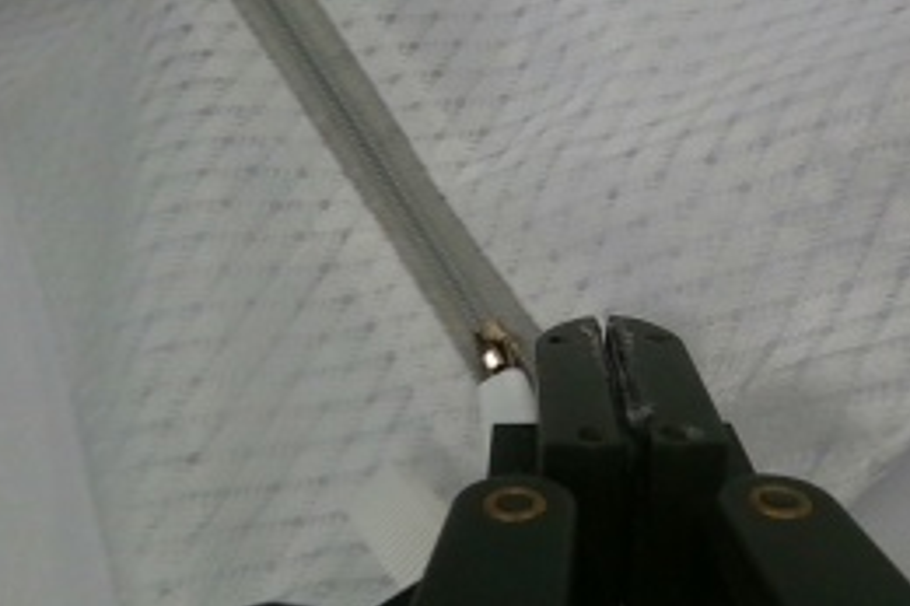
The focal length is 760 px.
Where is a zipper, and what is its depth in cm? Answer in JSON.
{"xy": [484, 317], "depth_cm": 11.9}
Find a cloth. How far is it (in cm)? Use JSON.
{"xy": [824, 152], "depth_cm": 12.7}
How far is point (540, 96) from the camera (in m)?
0.148
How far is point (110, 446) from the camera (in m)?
0.139
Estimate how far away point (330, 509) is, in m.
0.109
